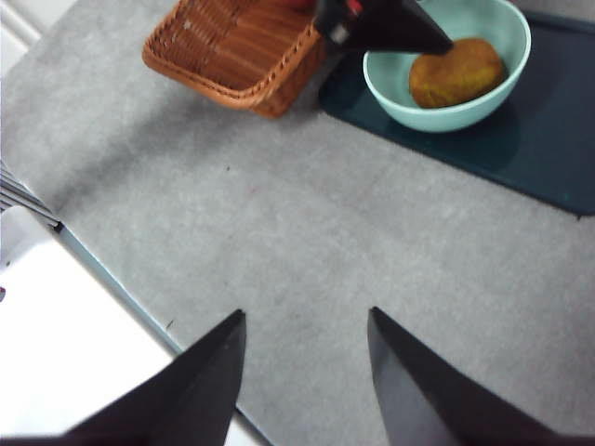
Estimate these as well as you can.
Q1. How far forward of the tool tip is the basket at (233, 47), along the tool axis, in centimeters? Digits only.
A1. 41.4

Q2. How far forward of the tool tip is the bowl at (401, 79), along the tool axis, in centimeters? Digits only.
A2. 28.2

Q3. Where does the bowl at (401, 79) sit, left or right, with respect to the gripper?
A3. right

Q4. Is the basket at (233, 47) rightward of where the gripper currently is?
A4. no

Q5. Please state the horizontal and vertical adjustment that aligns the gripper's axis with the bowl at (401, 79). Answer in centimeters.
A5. right 8.3; up 5.5

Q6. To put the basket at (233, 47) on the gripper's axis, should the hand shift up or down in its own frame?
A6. up

